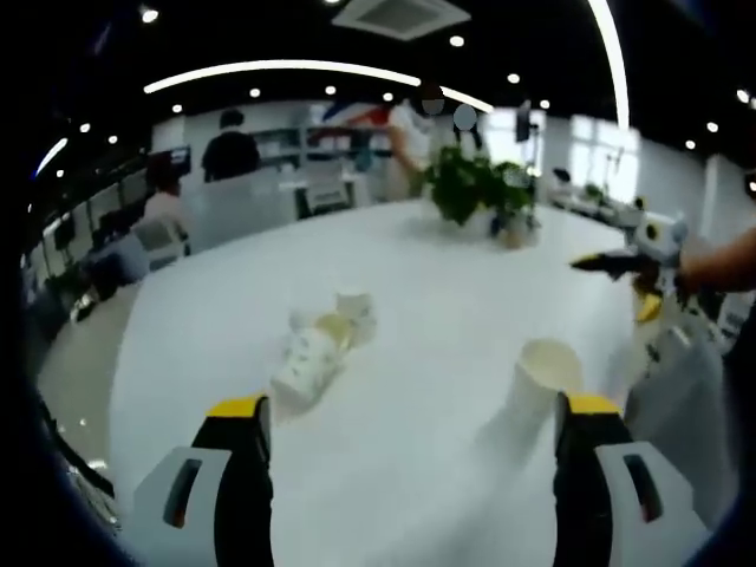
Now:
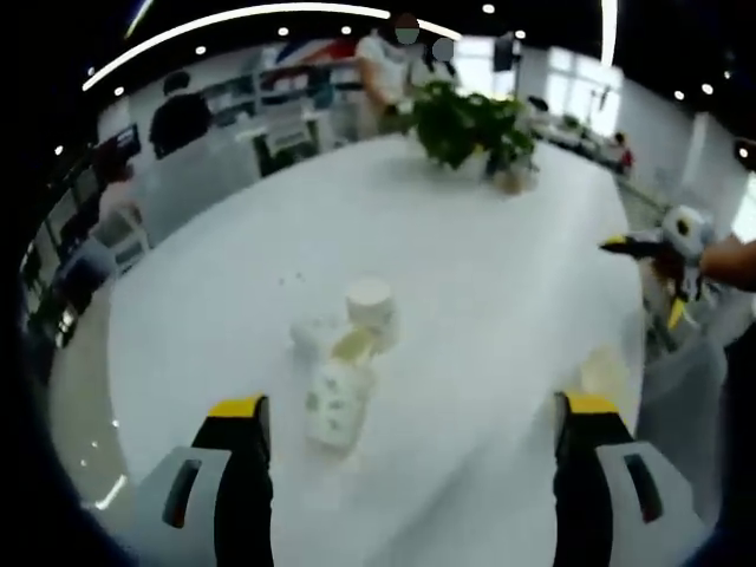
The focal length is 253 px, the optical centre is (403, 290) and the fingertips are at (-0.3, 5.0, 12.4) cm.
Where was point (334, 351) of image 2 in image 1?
[316, 323]
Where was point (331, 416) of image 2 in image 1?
[297, 366]
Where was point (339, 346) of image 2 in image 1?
[320, 321]
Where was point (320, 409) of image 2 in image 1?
[291, 360]
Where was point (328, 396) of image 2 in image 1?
[300, 351]
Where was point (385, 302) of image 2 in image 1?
[363, 296]
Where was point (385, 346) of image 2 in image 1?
[360, 340]
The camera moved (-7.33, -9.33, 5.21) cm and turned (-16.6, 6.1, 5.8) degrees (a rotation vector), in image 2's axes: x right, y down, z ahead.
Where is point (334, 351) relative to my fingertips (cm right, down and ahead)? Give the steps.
Same point in image 1: (316, 323)
Lens distortion: small
With the camera's turn undone = (316, 323) rotated by (16.6, -6.1, -5.8) degrees = (285, 260)
Parallax in y = 260 − 351 = -91 px
Pixels from centre = 260 − 290 = -30 px
Depth = (focal length × move down − pixels from centre × move ahead) ÷ parallax = (253 × (-9.33) − (-30) × 5.21) ÷ (-91) = (-2360.49 − (-156.3)) ÷ (-91) = -2204.19 ÷ (-91) = 24.2 cm
Right of the camera ≈ -6.9 cm
Down from the camera ≈ 6.1 cm
From the fingertips = (right, down, depth) − fingertips = (-6.9, 6.1, 24.2) − (-0.3, 5.0, 12.4) = (-6.6, 1.1, 11.8) cm
Between the fingers? no
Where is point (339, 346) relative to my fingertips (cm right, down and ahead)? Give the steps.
Same point in image 1: (320, 321)
Lens distortion: small
With the camera's turn undone = (320, 321) rotated by (16.6, -6.1, -5.8) degrees = (289, 257)
Parallax in y = 257 − 346 = -89 px
Pixels from centre = 257 − 290 = -33 px
Depth = (focal length × move down − pixels from centre × move ahead) ÷ parallax = (253 × (-9.33) − (-33) × 5.21) ÷ (-89) = (-2360.49 − (-171.93)) ÷ (-89) = -2188.56 ÷ (-89) = 24.6 cm
Right of the camera ≈ -6.4 cm
Down from the camera ≈ 5.7 cm
From the fingertips = (right, down, depth) − fingertips = (-6.4, 5.7, 24.6) − (-0.3, 5.0, 12.4) = (-6.1, 0.7, 12.2) cm
Between the fingers? no
